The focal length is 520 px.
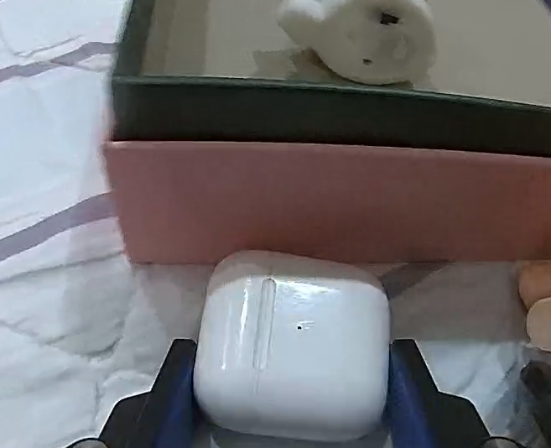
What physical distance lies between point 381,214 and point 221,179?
0.039 m

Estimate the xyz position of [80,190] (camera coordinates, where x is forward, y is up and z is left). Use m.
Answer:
(0.140, 0.010, 0.056)

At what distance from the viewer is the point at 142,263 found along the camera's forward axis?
130 millimetres

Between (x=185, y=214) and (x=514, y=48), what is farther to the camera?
(x=514, y=48)

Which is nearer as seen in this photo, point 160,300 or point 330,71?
point 160,300

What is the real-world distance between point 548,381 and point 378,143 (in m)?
0.065

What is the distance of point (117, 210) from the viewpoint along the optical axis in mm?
113

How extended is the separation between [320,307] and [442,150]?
4.3cm

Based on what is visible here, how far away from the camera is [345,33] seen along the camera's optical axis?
153mm

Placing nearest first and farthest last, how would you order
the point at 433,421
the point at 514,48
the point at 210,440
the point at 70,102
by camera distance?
the point at 433,421
the point at 210,440
the point at 70,102
the point at 514,48

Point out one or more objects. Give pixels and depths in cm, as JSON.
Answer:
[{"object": "pink box", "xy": [454, 205], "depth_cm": 11.9}, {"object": "white earbud case", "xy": [293, 343], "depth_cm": 10.7}]

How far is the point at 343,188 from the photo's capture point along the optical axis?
0.112 metres

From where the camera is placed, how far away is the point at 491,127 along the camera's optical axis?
10.0 cm

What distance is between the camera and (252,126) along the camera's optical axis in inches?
3.82

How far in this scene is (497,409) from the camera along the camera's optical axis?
4.69 inches

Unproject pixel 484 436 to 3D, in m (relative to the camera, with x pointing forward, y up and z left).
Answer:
(0.080, -0.037, -0.036)

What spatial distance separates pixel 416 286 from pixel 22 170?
0.118m

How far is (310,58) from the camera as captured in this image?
180 mm
